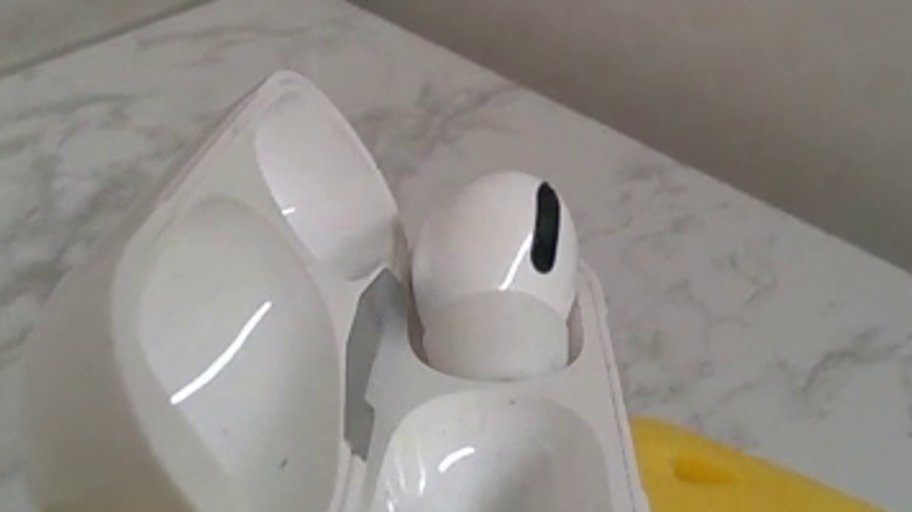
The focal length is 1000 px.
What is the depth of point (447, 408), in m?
0.069
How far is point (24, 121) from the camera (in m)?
0.604
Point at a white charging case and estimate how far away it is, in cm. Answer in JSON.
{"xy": [242, 431], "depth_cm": 5.7}
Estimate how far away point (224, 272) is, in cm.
6.4
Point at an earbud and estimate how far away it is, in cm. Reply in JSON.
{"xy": [493, 259], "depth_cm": 8.2}
